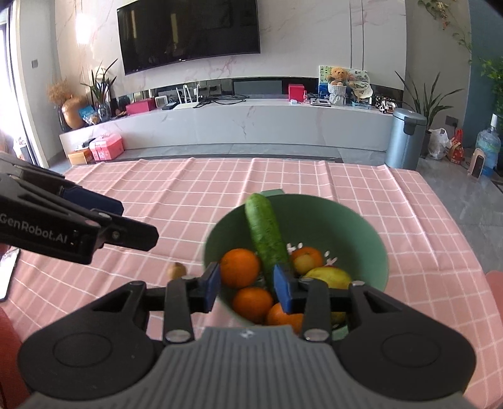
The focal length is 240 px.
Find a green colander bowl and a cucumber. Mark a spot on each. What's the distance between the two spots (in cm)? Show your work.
Green colander bowl: at (352, 217), depth ≈ 27.1 cm
Cucumber: at (266, 231), depth ≈ 25.8 cm
Gap across the image ≈ 11.0 cm
Depth gap = 27.1 - 25.8 = 1.3 cm
Straight-line distance = sqrt(gap across the image^2 + depth gap^2) = sqrt(11.0^2 + 1.3^2) = 11.1 cm
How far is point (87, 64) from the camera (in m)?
1.619
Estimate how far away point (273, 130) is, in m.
1.648
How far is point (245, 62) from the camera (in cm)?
158.1
